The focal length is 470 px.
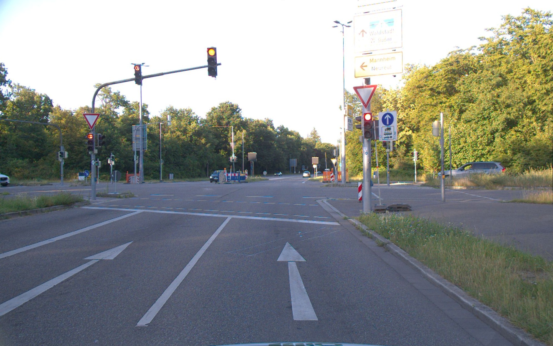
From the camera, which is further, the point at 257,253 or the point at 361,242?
the point at 361,242

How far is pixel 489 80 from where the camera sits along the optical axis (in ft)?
168

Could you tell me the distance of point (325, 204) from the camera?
60.7ft

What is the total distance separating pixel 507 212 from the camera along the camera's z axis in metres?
13.7

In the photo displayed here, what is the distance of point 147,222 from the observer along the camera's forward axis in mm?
13012

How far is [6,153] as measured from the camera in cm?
7411

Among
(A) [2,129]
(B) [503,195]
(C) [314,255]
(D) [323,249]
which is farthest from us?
(A) [2,129]

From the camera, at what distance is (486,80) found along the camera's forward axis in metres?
50.5

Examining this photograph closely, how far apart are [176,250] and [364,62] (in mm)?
9159

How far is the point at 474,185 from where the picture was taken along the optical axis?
26830mm

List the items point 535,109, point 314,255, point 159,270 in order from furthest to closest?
point 535,109 > point 314,255 > point 159,270

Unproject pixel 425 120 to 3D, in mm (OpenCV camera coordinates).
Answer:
(19146, -6244, 61478)

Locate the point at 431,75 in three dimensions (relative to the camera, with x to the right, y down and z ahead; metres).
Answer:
(20.82, -12.50, 64.59)

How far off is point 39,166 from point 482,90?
64.8 m

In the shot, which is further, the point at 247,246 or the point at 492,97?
the point at 492,97

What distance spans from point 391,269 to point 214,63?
46.8 ft

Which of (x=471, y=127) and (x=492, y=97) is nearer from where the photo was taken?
(x=492, y=97)

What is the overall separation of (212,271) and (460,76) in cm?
6447

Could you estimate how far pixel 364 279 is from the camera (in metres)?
6.51

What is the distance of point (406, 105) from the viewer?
6675 cm

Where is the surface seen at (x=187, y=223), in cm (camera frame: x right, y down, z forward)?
(-258, 140, 1281)

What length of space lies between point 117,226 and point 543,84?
5389 cm

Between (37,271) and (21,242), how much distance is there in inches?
126
